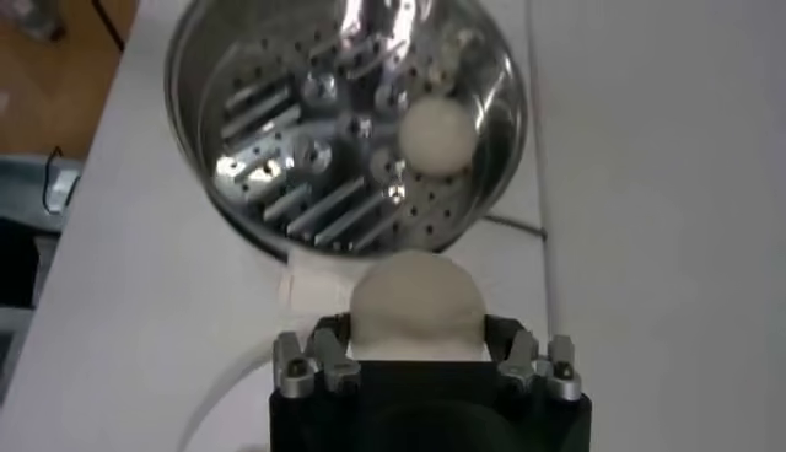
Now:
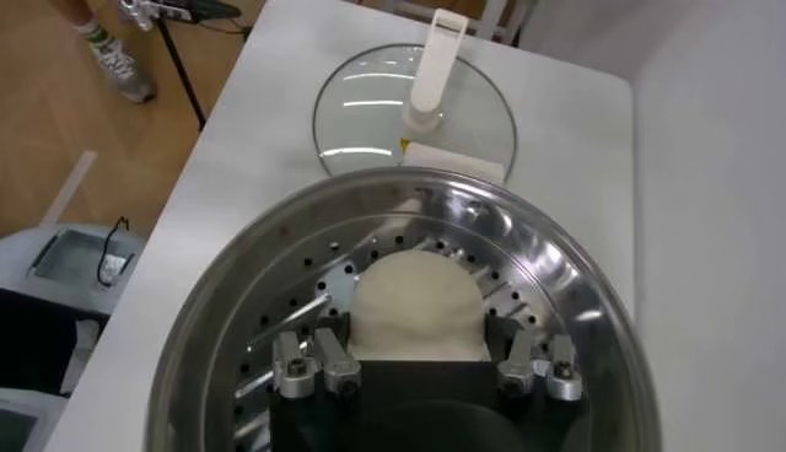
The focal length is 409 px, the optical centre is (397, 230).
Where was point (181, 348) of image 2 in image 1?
[177, 56]
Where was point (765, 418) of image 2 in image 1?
[609, 133]
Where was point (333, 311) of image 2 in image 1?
[288, 75]
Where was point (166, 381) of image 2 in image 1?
[170, 75]
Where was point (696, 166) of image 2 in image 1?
out of view
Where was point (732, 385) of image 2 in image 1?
[592, 127]
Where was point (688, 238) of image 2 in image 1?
[563, 44]
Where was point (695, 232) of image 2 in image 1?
[567, 37]
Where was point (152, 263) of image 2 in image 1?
[118, 105]
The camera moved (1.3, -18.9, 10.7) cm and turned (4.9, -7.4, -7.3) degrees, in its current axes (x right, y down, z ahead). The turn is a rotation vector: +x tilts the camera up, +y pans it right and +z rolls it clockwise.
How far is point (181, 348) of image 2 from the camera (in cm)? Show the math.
In image 1: (177, 56)
Lens distortion: small
Corrected for the turn = (177, 56) rotated by (-4.9, 7.4, 7.3) degrees = (266, 83)
Parallax in y = 83 - 348 = -265 px
Pixels from centre = 83 - 230 = -147 px
Depth = (focal length * move down - pixels from centre * move ahead) / parallax = (409 * (-18.9) - (-147) * 10.7) / (-265) = (-7730.1 - (-1572.9)) / (-265) = -6157.2 / (-265) = 23.2 cm
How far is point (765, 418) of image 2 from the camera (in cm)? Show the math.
In image 1: (609, 133)
Lens distortion: small
Corrected for the turn = (609, 133) rotated by (-4.9, 7.4, 7.3) degrees = (687, 196)
Parallax in y = 196 - 418 = -222 px
Pixels from centre = 196 - 230 = -34 px
Depth = (focal length * move down - pixels from centre * move ahead) / parallax = (409 * (-18.9) - (-34) * 10.7) / (-222) = (-7730.1 - (-363.8)) / (-222) = -7366.3 / (-222) = 33.2 cm
